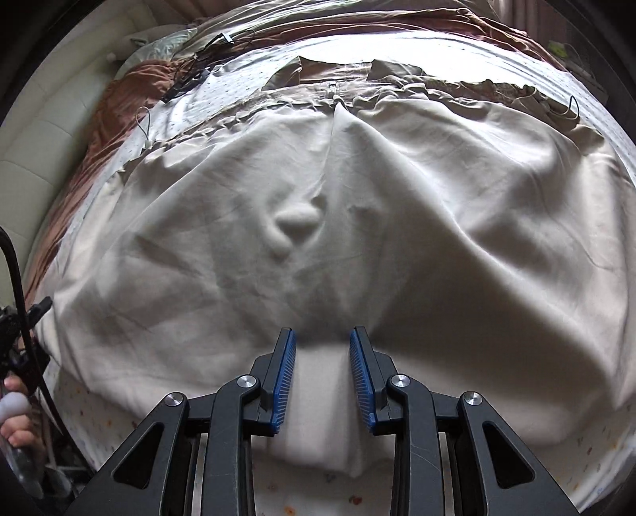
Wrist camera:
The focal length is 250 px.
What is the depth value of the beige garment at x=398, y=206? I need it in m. 0.118 meters
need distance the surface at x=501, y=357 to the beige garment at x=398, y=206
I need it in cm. 9.2 centimeters
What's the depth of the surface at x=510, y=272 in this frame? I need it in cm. 8.7 centimeters
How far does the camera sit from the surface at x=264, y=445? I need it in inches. 3.8 inches
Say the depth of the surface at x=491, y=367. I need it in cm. 9.1 centimeters
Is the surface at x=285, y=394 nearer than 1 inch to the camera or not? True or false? False
